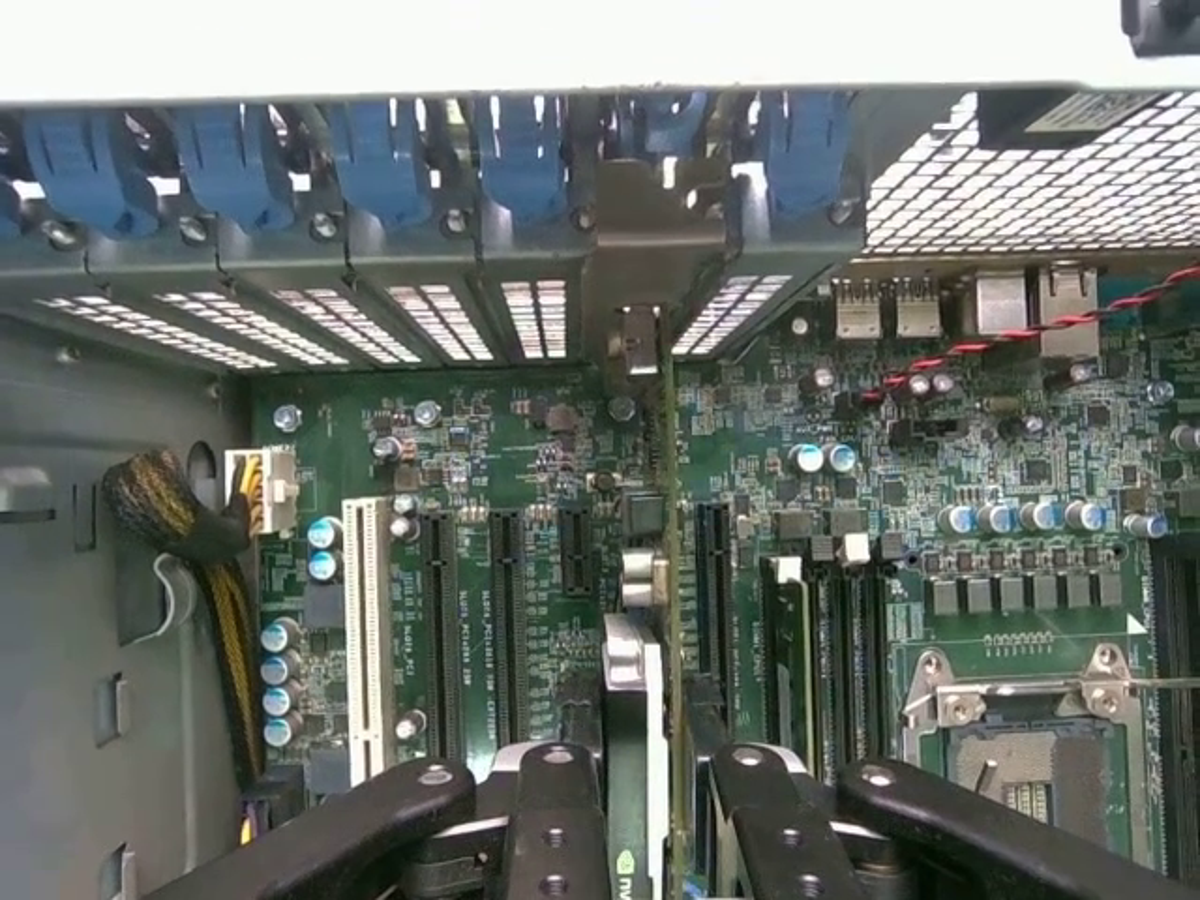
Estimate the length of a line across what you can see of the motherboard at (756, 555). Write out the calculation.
True size ~ 26.6 cm
Edges: (299, 520), (1160, 587)
Size in pixels = sqrt((1160 - 299)**2 + (587 - 520)**2) = 864 px
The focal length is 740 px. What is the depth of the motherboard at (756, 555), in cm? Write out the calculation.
Distance from the camera = focal length * true size / size in pixels = 740 * 26.6 / 864 = 22.8 cm
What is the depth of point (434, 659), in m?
0.217
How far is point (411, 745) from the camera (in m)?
0.216
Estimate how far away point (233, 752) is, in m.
0.211
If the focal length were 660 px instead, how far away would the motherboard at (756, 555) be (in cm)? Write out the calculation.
Distance from the camera = focal length * true size / size in pixels = 660 * 26.6 / 864 = 20.3 cm
